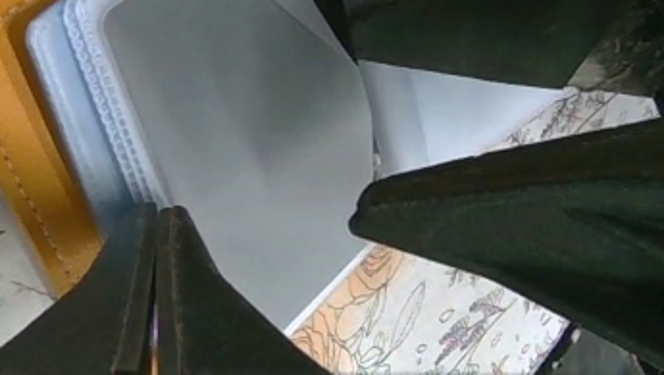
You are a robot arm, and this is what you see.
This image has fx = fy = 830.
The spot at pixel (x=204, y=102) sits 14.9 centimetres from the camera.
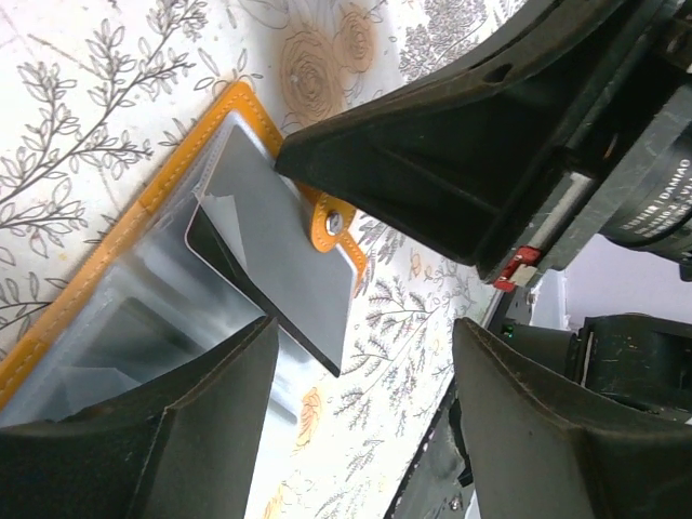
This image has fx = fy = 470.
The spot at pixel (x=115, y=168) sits 13.0 centimetres from the camera.
